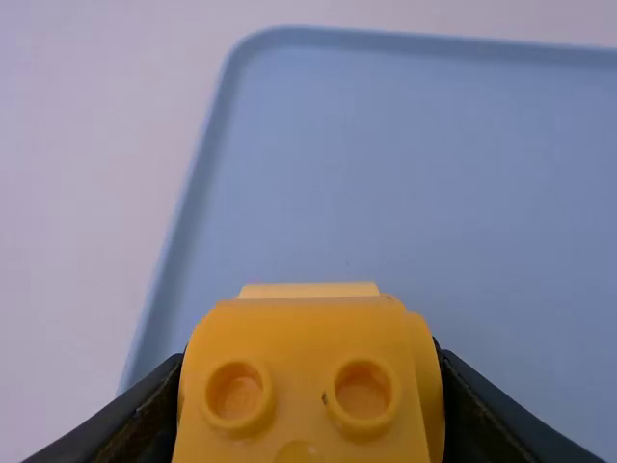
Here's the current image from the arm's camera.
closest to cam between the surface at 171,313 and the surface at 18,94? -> the surface at 171,313
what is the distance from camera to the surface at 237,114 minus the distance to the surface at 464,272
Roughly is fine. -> 41 mm
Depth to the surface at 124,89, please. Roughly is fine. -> 207 mm
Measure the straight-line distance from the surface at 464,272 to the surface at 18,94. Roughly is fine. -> 246 mm
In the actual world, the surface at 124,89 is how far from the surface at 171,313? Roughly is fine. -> 137 mm
